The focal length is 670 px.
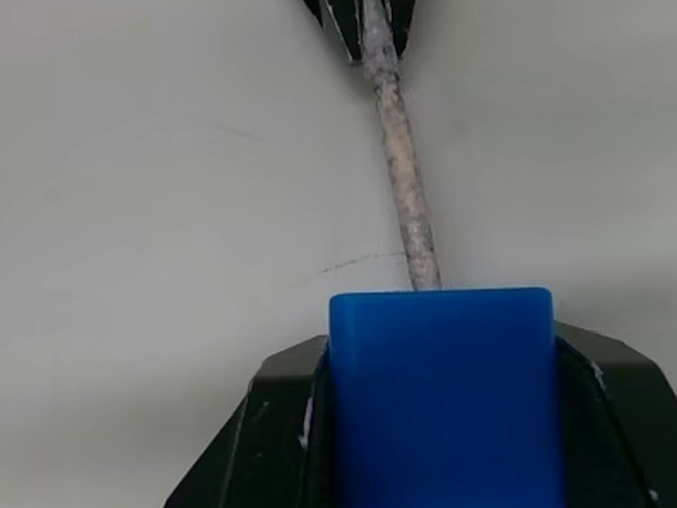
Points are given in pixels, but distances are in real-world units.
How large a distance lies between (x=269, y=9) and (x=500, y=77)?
0.138 ft

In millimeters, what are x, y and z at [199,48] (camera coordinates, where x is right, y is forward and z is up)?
(-24, 120, 35)

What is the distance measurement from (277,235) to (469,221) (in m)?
0.032

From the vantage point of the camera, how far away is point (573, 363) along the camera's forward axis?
7.7 cm

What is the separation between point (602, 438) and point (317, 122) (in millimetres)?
72

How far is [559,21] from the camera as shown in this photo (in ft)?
0.397

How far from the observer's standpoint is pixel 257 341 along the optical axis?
0.359ft

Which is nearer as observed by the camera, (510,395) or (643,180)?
(510,395)

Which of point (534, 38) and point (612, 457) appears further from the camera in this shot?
point (534, 38)

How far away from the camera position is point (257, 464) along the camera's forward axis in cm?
6.5

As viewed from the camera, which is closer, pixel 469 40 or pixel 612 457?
pixel 612 457

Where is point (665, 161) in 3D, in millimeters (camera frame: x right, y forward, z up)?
(57, 116, 16)

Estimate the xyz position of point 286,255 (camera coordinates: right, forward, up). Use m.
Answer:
(-0.009, 0.112, 0.000)

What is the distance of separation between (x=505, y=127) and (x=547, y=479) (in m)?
0.062

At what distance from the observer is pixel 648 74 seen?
120mm

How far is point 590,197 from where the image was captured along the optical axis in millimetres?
114

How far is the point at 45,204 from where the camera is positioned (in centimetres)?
11.5

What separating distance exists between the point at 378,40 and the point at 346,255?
3.5 centimetres

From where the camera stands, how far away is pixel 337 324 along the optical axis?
8.3cm

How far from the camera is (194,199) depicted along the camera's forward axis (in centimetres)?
11.5
